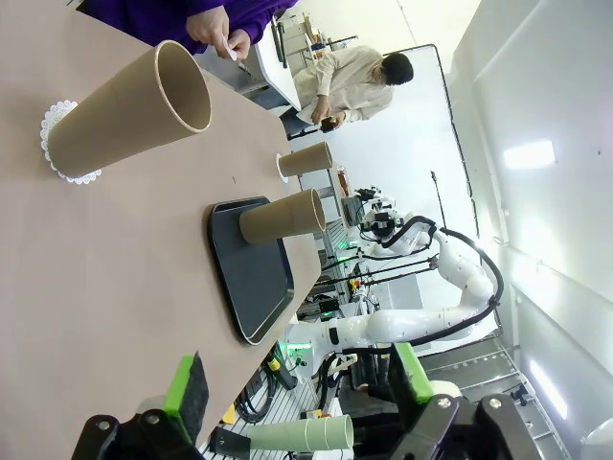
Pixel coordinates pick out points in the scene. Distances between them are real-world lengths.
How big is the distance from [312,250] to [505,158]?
9.905ft

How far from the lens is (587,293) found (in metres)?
2.04

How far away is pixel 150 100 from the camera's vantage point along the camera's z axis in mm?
224

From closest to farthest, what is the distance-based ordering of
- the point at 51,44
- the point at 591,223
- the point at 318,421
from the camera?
the point at 51,44
the point at 318,421
the point at 591,223

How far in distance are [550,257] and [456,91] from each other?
2.28 metres

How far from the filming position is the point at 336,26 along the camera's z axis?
12.016ft

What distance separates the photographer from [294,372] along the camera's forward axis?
3.379ft

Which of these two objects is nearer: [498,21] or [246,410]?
[246,410]

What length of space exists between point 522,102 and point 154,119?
11.296 ft

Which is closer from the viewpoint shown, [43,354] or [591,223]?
[43,354]

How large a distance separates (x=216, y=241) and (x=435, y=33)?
169.37 inches

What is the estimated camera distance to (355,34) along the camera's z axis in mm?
3674

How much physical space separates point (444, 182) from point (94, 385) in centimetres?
361.4

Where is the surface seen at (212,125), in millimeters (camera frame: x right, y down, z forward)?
(-178, -226, 659)

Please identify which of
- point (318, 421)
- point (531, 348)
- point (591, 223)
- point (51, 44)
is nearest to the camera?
point (51, 44)

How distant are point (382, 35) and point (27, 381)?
175.59 inches

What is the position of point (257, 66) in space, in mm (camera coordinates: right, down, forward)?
(-175, -690, 1283)

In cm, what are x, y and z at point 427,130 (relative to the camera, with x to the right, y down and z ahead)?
(129.3, -108.4, 326.6)

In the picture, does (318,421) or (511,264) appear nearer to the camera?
(318,421)

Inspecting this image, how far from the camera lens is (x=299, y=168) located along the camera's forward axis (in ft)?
3.49

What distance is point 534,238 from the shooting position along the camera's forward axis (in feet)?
9.32

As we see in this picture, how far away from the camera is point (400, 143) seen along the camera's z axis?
330.7 cm

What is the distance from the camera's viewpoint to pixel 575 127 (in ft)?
6.41
